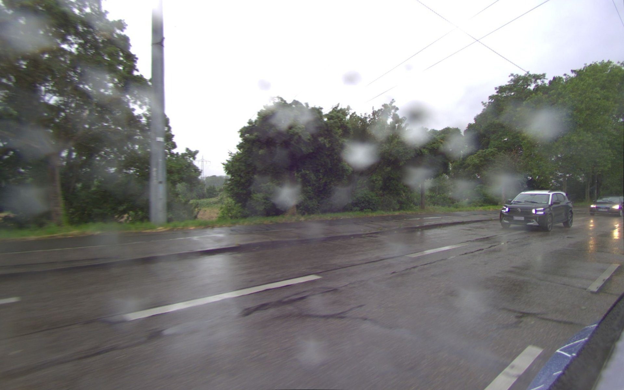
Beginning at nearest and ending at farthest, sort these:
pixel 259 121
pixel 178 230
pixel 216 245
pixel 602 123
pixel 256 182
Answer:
pixel 216 245, pixel 178 230, pixel 259 121, pixel 256 182, pixel 602 123

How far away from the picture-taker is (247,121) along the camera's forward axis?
12687mm

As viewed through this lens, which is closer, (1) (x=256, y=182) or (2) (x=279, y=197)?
(2) (x=279, y=197)

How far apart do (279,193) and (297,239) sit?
8486 mm

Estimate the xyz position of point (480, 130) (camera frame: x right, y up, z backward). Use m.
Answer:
(26.94, 9.15, -50.40)

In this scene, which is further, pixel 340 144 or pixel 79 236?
pixel 340 144

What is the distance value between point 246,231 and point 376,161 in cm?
1156

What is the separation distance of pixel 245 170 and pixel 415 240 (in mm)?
7621

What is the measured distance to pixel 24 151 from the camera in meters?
11.7

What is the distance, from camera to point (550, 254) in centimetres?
778

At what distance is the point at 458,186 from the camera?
177ft

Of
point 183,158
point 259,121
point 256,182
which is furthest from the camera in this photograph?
point 256,182

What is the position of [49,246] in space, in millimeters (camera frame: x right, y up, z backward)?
(-5890, -1214, -7363)

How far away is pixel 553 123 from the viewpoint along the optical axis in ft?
103

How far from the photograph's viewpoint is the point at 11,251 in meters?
6.89

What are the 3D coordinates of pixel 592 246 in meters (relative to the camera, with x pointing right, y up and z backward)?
(7.87, -1.48, -8.92)

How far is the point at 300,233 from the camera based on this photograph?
10.3m

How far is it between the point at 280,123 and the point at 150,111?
430 centimetres

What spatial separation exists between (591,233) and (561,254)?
19.0 feet

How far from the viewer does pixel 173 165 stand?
1280 centimetres

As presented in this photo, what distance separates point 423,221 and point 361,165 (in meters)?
7.21

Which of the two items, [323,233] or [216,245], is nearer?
[216,245]

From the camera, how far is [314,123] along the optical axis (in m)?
12.8
